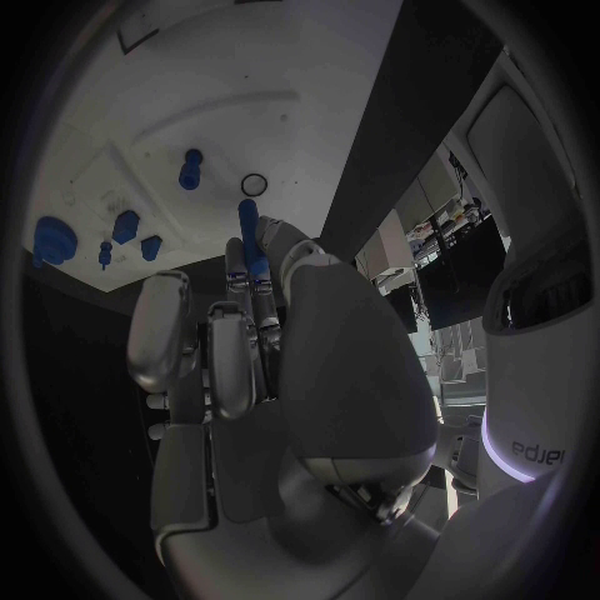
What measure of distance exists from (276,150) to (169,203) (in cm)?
9.6

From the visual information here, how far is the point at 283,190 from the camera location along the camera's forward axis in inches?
5.69

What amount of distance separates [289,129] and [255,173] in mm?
39

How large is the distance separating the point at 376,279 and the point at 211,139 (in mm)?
1735

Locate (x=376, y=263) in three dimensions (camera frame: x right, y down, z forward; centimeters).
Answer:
(74.9, -27.1, 143.9)

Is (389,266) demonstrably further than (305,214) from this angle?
Yes

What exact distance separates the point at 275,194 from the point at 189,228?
3.66 inches

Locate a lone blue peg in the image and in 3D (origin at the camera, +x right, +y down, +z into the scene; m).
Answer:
[189,169], at (-0.065, -0.064, 0.079)

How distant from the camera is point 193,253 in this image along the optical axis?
189mm

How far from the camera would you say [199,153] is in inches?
3.35

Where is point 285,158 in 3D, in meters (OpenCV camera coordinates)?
(-0.008, -0.089, 0.114)

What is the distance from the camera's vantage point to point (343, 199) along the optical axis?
0.178m

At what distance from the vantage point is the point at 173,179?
9.3cm

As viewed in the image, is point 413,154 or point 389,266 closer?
point 413,154

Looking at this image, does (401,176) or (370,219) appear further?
(370,219)

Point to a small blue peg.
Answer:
(249, 244)

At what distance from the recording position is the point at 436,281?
86.1 cm

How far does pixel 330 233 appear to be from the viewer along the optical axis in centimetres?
24.2

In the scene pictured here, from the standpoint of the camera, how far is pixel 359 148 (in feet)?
0.386
